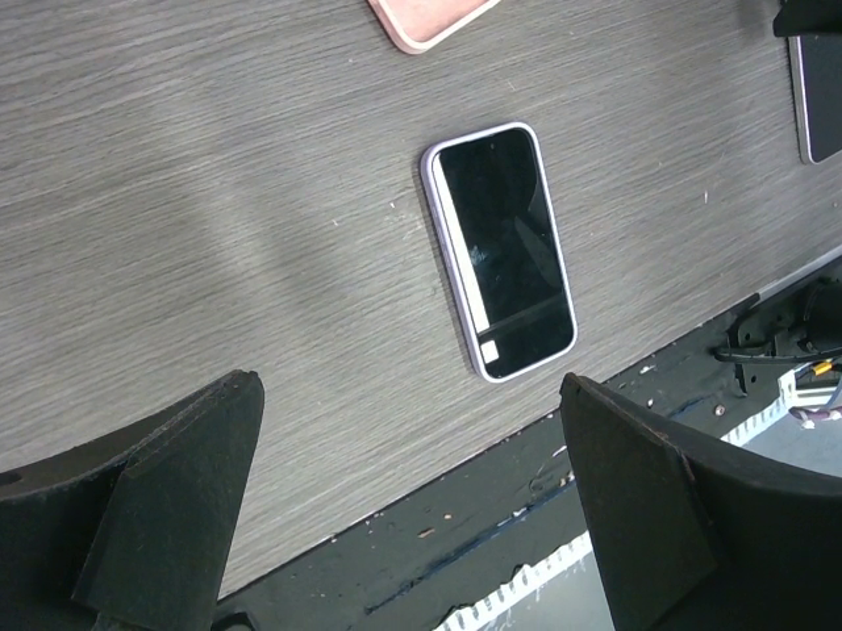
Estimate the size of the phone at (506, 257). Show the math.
Actual size ~ 14.9 cm
Edges: (473, 134), (535, 365)
Size in pixels = sqrt((535 - 473)**2 + (365 - 134)**2) = 239 px
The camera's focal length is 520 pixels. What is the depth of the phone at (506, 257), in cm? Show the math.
Depth = focal length * actual size / size in pixels = 520 * 14.9 / 239 = 32.4 cm
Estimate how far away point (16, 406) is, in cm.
23.9
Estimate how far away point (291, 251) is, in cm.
27.7
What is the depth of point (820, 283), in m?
0.440
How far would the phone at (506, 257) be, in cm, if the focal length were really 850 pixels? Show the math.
Depth = focal length * actual size / size in pixels = 850 * 14.9 / 239 = 53.0 cm
